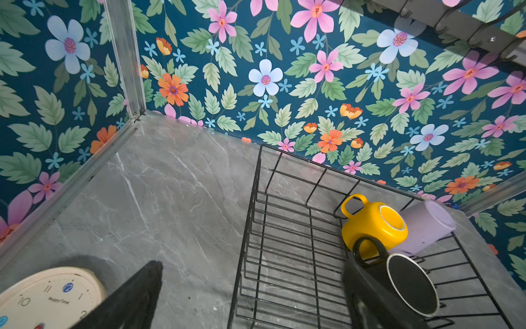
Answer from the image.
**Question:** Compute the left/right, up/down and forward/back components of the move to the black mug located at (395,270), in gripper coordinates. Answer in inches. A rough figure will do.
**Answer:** Right by 9 inches, down by 7 inches, forward by 5 inches.

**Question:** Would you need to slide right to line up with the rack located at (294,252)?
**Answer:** Yep.

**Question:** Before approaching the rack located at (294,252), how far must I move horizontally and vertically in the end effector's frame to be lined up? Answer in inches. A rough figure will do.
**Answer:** Right by 4 inches, down by 9 inches.

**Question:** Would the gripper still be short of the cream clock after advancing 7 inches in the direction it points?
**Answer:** Nope.

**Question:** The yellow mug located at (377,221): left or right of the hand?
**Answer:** Right.

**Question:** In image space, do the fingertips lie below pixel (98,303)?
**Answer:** Nope.

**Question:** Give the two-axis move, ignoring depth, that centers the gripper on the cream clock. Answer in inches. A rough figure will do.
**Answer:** Left by 10 inches, down by 6 inches.

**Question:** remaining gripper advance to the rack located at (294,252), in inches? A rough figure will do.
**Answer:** 8 inches.

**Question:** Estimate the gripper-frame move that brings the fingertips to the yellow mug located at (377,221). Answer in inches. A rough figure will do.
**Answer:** Right by 9 inches, down by 6 inches, forward by 8 inches.

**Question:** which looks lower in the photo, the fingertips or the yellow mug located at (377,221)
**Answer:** The fingertips.

